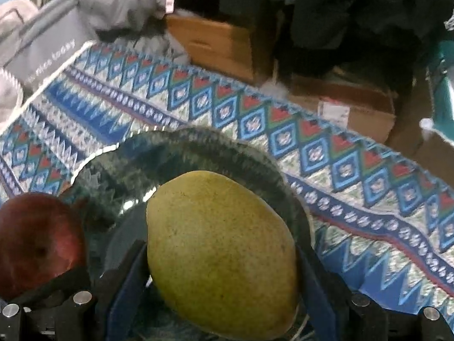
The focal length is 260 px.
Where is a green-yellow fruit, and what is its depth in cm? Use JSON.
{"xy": [221, 253], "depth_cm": 8.8}
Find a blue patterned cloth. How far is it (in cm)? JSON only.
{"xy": [408, 242], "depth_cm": 17.2}
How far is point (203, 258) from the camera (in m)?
0.088
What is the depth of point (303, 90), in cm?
61.5
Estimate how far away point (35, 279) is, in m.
0.106
